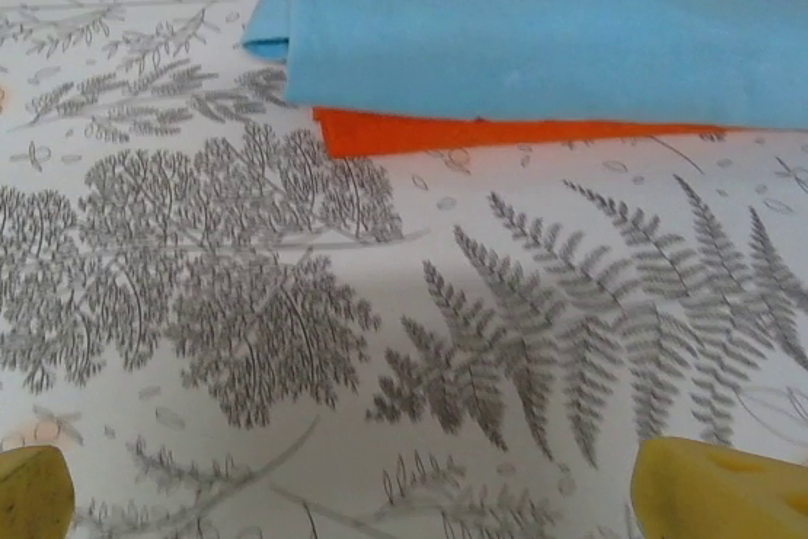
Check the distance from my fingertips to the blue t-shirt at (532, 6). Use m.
~0.154 m.
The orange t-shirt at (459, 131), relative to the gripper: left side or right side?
Right.
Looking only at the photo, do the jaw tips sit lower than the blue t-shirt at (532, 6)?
Yes.
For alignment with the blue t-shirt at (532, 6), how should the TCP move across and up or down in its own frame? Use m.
Right 0.059 m, up 0.067 m.
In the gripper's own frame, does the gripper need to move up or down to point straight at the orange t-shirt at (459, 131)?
Up.
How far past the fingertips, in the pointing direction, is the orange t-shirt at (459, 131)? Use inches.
~5.1 in.
